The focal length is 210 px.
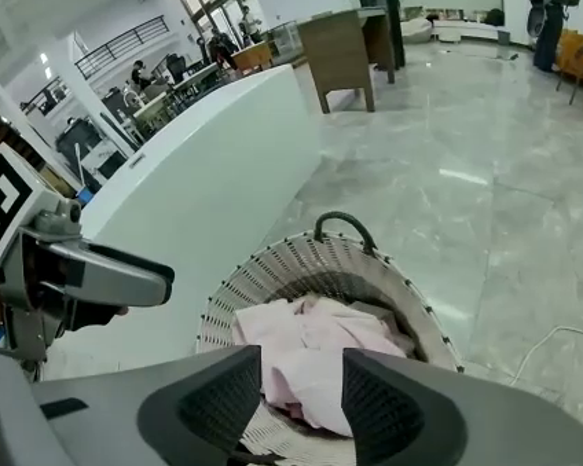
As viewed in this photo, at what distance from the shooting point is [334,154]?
126.7cm

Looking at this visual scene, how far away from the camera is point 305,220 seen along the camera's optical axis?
1005 mm

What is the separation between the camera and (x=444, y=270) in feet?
2.045

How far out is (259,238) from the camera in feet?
3.284

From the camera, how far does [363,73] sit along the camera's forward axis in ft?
4.165

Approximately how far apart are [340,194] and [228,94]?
29.64 inches

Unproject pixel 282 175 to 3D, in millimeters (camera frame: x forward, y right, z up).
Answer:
(1032, -45, 290)

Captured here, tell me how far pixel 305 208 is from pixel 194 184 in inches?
21.82

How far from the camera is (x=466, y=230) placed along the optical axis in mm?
671

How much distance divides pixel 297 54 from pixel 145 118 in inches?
148.25

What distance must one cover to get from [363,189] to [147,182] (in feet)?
2.963

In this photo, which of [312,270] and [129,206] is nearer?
[312,270]

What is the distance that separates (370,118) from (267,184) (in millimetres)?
1047

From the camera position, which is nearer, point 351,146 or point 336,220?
point 336,220

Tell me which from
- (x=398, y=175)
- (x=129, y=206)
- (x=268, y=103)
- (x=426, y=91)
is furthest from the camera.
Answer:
(x=426, y=91)

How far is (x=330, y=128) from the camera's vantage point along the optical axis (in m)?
1.506

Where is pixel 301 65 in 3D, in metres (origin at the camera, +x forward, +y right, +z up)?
(3.915, 0.192, 3.658)

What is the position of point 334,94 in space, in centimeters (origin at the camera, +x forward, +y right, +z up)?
(198.3, 44.3, 147.6)

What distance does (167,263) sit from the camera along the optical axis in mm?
657

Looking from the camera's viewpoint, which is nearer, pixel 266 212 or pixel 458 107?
pixel 266 212

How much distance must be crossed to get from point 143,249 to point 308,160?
0.938 meters

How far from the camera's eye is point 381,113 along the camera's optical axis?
4.663 ft

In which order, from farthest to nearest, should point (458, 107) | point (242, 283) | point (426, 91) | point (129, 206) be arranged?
point (426, 91) > point (458, 107) > point (129, 206) > point (242, 283)
